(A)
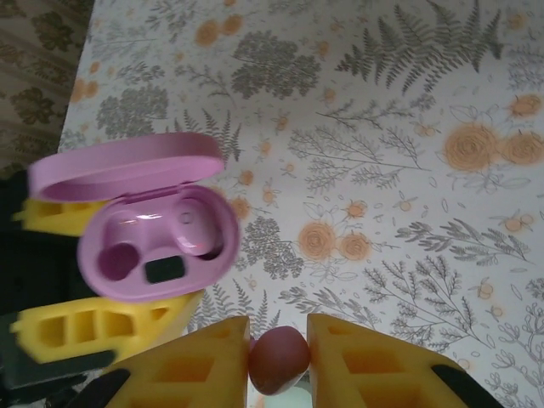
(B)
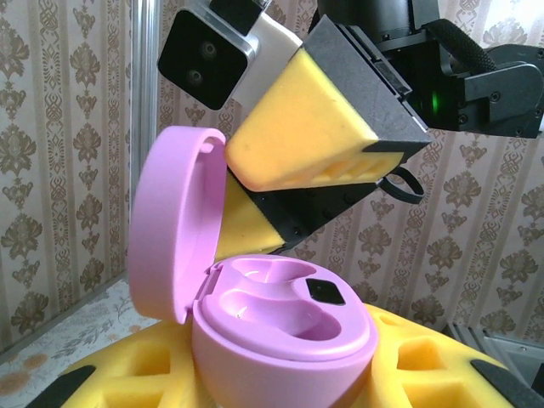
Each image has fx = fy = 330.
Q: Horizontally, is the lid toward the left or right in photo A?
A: left
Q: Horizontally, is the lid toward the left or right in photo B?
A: left
